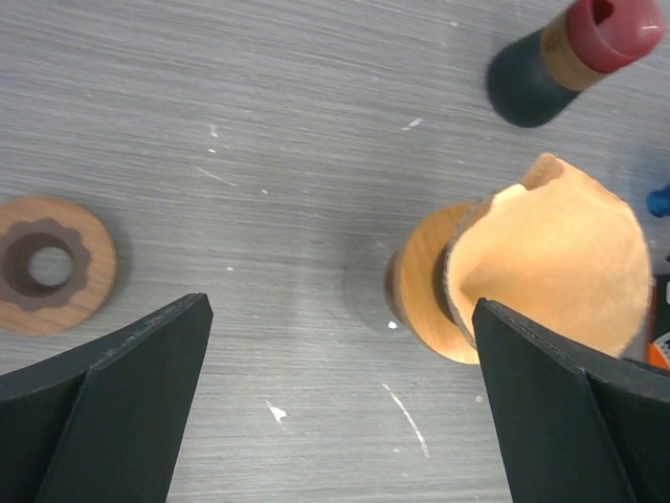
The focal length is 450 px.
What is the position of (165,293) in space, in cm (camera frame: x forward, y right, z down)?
(36.9, -13.7, 3.4)

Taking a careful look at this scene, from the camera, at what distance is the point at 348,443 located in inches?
15.41

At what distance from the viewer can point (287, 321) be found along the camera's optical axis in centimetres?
39.0

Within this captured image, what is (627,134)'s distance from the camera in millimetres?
505

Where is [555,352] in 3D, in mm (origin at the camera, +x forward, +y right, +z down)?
(93, 46, 21)

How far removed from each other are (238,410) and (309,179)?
206 mm

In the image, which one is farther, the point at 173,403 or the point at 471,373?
the point at 471,373

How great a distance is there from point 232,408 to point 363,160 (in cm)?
24.5

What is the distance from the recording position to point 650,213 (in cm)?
50.1

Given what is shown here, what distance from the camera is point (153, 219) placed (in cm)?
37.2

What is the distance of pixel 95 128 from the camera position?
0.369 m

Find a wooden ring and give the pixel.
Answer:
(37, 264)

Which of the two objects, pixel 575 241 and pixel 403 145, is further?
pixel 403 145

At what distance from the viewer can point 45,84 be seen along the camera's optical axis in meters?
0.364

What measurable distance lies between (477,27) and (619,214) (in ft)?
1.107

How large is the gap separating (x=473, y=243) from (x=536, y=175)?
4.4 centimetres

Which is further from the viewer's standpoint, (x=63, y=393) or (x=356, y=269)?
(x=356, y=269)

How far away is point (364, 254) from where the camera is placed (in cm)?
41.3
